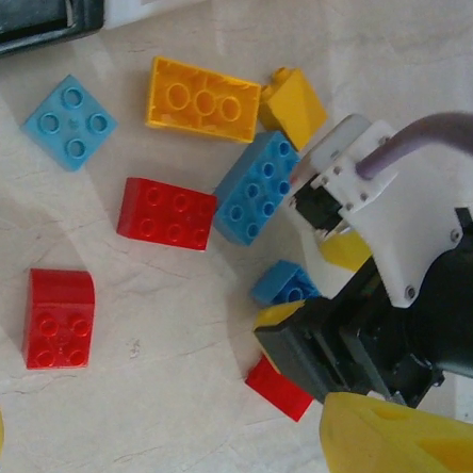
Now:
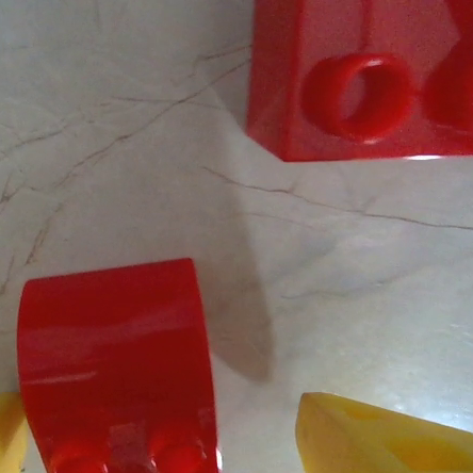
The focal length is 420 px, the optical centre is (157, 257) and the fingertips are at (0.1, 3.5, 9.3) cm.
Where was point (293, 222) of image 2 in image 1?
[126, 263]
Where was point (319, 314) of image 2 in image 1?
[132, 299]
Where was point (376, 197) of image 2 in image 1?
[151, 260]
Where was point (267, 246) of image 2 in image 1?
[118, 270]
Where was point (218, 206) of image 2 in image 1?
[104, 253]
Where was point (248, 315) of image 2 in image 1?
[108, 296]
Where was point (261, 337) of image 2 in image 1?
[111, 306]
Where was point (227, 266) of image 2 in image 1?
[103, 276]
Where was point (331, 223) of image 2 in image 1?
[138, 266]
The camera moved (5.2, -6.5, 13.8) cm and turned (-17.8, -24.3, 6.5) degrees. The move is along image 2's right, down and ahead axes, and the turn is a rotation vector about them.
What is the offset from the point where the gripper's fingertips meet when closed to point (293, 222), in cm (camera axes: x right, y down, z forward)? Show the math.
Match in image 1: (126, 263)
Lens distortion: small
Without the rotation = (126, 263) rotated by (17.8, 24.3, -6.5) degrees = (307, 116)
Parallax in y = 116 - 222 = -106 px
Pixels from centre = 116 - 257 = -141 px
Depth = (focal length * move down - pixels from centre * move ahead) / parallax = (420 * (-6.5) - (-141) * 13.8) / (-106) = (-2730 - (-1945.8)) / (-106) = -784.2 / (-106) = 7.4 cm
Right of the camera = (x - centre x) * depth / focal length = (293 - 157) * 7.4 / 420 = 2.4 cm
Down from the camera = (y - centre y) * depth / focal length = (222 - 257) * 7.4 / 420 = -0.6 cm
Offset = (right, down, depth) - fingertips = (2.4, -0.6, 7.4) - (0.1, 3.5, 9.3) = (2.3, -4.1, -1.9) cm
Between the fingers? no
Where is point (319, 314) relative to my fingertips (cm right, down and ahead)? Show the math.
Match in image 1: (132, 299)
Lens distortion: small
Without the rotation = (132, 299) rotated by (17.8, 24.3, -6.5) degrees = (317, 155)
Parallax in y = 155 - 314 = -159 px
Pixels from centre = 155 - 257 = -102 px
Depth = (focal length * move down - pixels from centre * move ahead) / parallax = (420 * (-6.5) - (-102) * 13.8) / (-159) = (-2730 - (-1407.6)) / (-159) = -1322.4 / (-159) = 8.3 cm
Right of the camera = (x - centre x) * depth / focal length = (319 - 157) * 8.3 / 420 = 3.2 cm
Down from the camera = (y - centre y) * depth / focal length = (314 - 257) * 8.3 / 420 = 1.1 cm
Offset = (right, down, depth) - fingertips = (3.2, 1.1, 8.3) - (0.1, 3.5, 9.3) = (3.1, -2.4, -1.0) cm
Between the fingers? no
